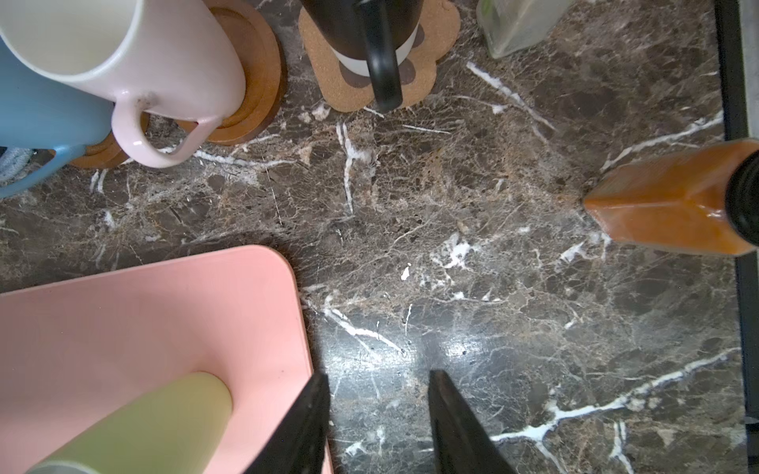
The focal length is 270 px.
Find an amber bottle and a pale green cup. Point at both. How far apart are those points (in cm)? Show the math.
Amber bottle: pixel (665, 209), depth: about 14.7 cm
Pale green cup: pixel (143, 423), depth: about 17.3 cm
Gap across the image: about 33.7 cm
Depth gap = 17.3 - 14.7 = 2.6 cm
Straight-line distance = sqrt(gap across the image^2 + depth gap^2) = sqrt(33.7^2 + 2.6^2) = 33.8 cm
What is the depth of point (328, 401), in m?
0.103
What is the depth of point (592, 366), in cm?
22.1
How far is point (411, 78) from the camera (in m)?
0.210
